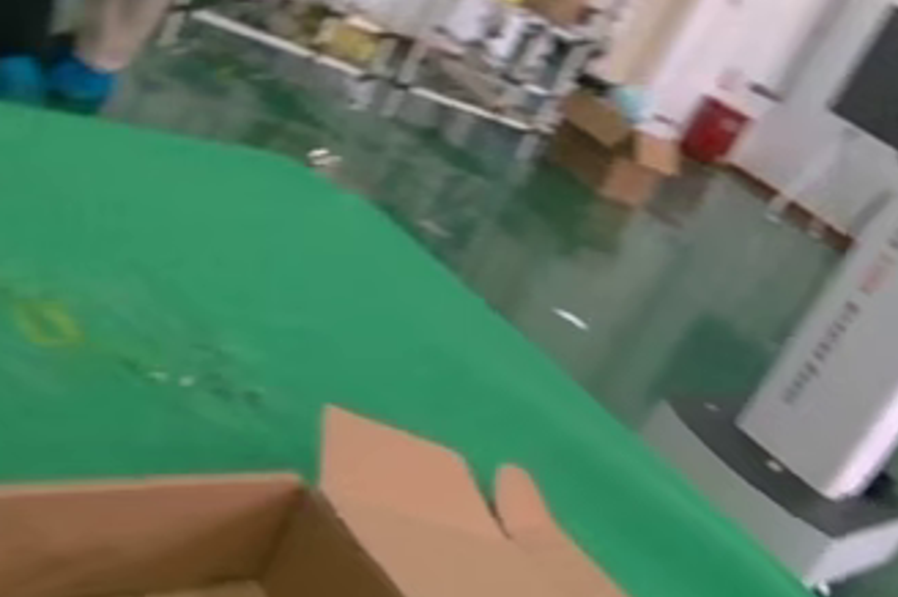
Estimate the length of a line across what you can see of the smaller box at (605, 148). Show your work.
True size ≈ 59.5 cm
Opposite edges: (564, 121), (658, 183)
Apparent size = sqrt((658 - 564)^2 + (183 - 121)^2) = 113 px
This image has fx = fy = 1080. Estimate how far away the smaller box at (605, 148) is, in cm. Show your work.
Depth = focal length * true size / apparent size = 1080 * 59.5 / 113 = 568.7 cm
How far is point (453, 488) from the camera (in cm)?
56.3
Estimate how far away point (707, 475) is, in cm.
233.4
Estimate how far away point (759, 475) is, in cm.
234.3
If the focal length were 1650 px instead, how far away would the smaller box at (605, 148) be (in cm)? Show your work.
Depth = focal length * true size / apparent size = 1650 * 59.5 / 113 = 868.8 cm
